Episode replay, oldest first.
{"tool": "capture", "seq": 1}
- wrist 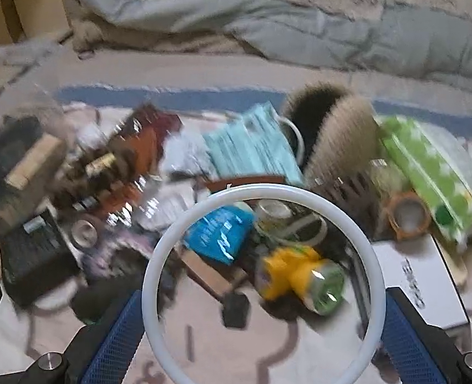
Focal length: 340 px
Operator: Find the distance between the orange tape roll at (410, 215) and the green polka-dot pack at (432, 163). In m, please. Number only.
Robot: 0.075
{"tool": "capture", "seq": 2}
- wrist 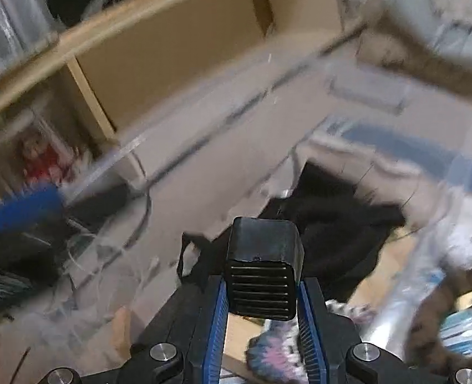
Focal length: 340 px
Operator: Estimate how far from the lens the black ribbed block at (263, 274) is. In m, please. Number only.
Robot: 0.111
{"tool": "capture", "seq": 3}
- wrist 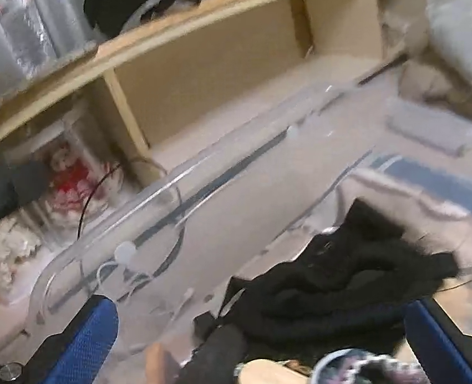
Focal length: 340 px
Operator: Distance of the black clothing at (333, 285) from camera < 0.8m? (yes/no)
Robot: Yes.
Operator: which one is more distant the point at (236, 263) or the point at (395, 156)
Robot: point at (395, 156)
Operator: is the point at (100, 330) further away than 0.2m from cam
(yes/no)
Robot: No.
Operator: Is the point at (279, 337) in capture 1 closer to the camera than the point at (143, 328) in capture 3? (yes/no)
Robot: Yes.
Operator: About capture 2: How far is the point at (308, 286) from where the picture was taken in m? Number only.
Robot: 0.108
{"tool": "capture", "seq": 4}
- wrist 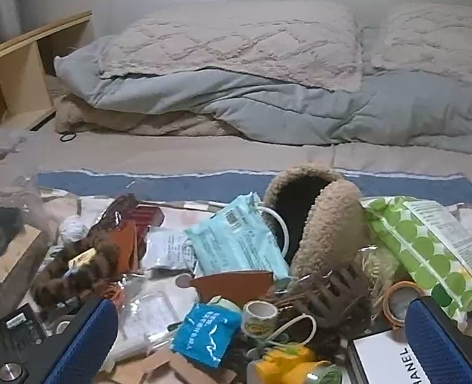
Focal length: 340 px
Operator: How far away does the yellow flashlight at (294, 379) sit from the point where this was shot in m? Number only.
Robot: 0.264
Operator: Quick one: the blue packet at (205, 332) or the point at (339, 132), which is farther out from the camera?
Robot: point at (339, 132)
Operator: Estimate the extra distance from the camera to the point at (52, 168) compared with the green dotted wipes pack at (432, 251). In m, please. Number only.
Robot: 0.439
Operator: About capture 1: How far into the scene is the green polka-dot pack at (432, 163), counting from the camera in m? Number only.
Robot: 0.326
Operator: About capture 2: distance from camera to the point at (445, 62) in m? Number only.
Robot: 0.564
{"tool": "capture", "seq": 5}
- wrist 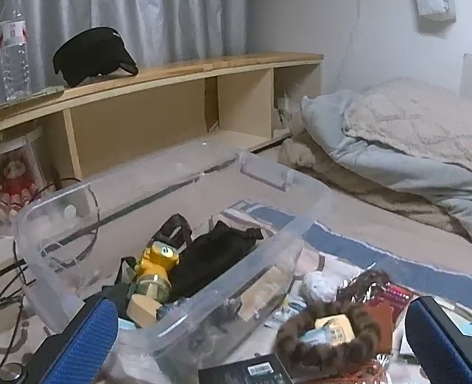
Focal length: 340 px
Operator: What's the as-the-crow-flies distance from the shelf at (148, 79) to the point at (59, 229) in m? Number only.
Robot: 0.446
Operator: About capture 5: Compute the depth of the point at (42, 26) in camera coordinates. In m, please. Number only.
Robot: 0.753
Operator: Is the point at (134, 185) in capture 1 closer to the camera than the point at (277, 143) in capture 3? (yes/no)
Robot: No.
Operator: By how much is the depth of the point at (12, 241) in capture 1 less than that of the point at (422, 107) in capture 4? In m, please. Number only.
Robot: 0.265
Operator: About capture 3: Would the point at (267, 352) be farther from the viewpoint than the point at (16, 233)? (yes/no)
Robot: No.
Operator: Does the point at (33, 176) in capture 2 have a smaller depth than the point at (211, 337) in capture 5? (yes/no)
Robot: No.
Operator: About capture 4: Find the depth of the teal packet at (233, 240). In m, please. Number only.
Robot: 0.405
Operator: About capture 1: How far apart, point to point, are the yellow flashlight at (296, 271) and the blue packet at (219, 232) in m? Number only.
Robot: 0.092
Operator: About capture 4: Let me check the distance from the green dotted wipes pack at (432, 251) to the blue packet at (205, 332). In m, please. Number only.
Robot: 0.248
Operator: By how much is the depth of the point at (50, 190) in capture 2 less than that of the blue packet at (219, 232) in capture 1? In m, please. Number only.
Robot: 0.145
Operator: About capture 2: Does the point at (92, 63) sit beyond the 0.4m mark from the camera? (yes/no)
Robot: Yes.
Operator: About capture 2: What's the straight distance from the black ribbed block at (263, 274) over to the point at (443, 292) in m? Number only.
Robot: 0.286
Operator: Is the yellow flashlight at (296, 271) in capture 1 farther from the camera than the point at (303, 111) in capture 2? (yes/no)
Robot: No.
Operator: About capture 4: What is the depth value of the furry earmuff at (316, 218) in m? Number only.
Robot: 0.327
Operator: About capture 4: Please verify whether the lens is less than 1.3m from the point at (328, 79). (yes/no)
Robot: Yes.
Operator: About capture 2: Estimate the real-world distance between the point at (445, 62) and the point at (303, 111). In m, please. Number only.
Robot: 0.320
